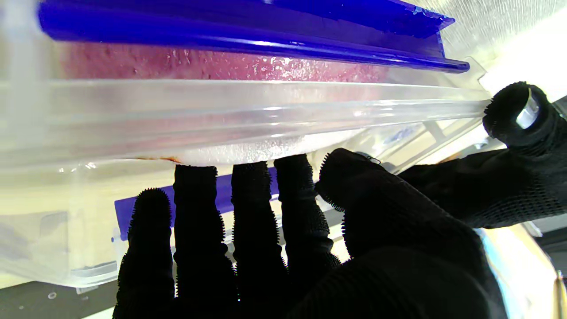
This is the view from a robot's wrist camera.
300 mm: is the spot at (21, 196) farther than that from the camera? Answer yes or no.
no
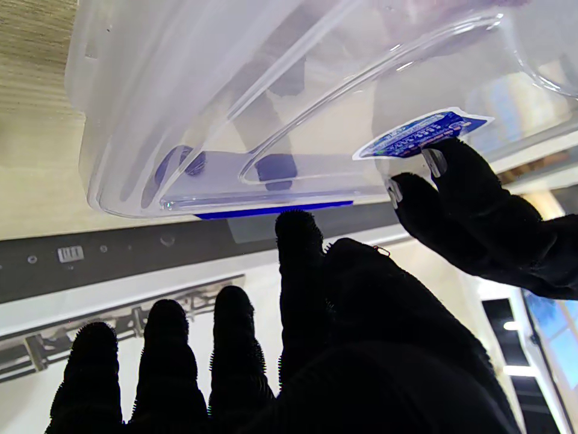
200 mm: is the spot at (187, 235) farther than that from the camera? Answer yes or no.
yes
